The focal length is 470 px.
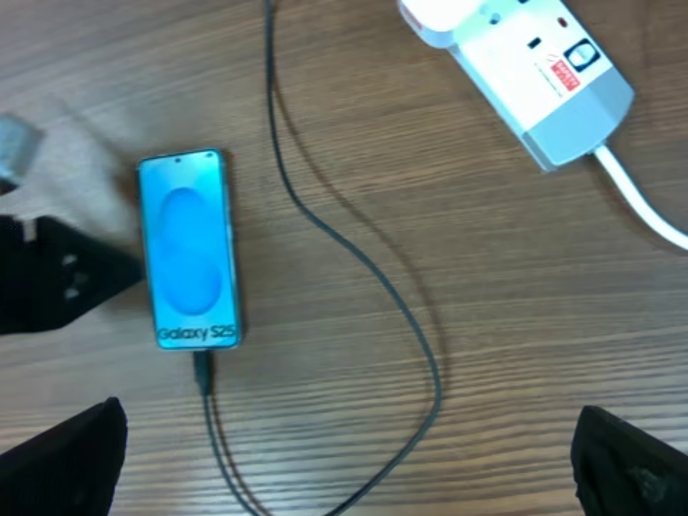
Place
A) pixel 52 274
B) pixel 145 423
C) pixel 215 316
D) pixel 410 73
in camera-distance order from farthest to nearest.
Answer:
pixel 145 423, pixel 215 316, pixel 410 73, pixel 52 274

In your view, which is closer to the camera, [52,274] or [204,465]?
[52,274]

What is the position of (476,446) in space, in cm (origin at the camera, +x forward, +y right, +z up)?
(31.7, 9.1, -13.0)

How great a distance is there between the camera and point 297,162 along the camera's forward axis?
334mm

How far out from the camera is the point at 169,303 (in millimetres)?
348

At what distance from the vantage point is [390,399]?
32.7 cm

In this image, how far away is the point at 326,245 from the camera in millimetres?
332

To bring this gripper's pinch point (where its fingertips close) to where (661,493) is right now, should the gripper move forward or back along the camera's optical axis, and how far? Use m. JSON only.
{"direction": "back", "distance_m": 0.026}

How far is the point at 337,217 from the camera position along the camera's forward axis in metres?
0.33

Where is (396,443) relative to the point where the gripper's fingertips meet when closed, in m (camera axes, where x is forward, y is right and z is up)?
(0.233, 0.036, -0.096)

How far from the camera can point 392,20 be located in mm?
317

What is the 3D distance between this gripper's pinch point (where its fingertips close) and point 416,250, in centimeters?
23.4

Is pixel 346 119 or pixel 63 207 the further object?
pixel 63 207

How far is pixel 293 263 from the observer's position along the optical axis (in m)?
0.34

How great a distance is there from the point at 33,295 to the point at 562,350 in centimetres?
32.6

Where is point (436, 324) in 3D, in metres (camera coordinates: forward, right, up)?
(0.319, 0.064, -0.046)

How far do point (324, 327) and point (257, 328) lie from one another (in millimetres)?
51

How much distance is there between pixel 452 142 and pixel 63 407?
367 millimetres

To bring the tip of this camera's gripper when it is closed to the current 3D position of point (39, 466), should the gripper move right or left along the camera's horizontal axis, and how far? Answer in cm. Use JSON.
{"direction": "left", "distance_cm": 4.7}

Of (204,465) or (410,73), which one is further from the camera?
(204,465)

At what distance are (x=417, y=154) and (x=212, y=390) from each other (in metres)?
0.23

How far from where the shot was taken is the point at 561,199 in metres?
0.30

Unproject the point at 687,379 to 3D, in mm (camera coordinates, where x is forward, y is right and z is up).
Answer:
(291, 219, -77)

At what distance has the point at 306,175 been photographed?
333mm

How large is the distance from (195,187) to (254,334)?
116 millimetres

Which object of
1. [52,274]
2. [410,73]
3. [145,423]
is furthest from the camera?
[145,423]

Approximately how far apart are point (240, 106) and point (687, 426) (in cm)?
37.1
